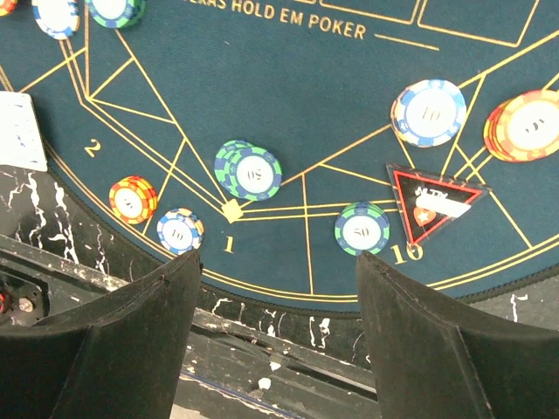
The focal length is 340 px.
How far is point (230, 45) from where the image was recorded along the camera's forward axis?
0.24 meters

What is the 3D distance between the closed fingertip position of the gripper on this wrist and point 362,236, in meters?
0.13

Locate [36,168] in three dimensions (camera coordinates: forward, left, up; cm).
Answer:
(30.6, 22.0, 4.1)

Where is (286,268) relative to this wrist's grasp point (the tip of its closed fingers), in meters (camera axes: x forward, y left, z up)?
(0.149, -0.007, -0.028)

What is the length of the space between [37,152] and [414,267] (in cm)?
33.4

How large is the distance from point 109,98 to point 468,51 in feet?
0.88

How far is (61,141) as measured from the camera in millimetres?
313

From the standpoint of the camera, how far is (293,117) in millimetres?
251

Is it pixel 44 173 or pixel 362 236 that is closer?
pixel 362 236

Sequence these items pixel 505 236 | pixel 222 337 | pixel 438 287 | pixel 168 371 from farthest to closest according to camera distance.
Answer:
pixel 222 337
pixel 438 287
pixel 505 236
pixel 168 371

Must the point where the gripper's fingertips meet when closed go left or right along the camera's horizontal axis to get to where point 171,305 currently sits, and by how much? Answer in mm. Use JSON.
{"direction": "left", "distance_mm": 34}

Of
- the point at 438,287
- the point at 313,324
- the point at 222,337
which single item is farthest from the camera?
the point at 222,337

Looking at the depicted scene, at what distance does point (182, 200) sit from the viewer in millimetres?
301

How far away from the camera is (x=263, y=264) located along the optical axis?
0.30 m

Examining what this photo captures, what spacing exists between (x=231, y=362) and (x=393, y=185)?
0.26 m

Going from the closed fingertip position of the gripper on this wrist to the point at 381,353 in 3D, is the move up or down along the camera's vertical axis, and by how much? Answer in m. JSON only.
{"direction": "down", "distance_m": 0.027}

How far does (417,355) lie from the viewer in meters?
0.08

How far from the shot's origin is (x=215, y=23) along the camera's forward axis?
0.791 feet

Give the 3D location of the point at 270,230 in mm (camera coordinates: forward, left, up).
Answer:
(289, 8, -14)

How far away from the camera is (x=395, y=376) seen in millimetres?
99

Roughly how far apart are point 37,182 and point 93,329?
354mm

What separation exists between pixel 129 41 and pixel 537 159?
0.30 meters

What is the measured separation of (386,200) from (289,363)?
20.4 centimetres

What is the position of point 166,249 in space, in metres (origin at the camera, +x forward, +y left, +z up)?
(0.326, 0.108, -0.035)

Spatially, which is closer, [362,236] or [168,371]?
[168,371]

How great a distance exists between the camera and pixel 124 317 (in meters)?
0.08
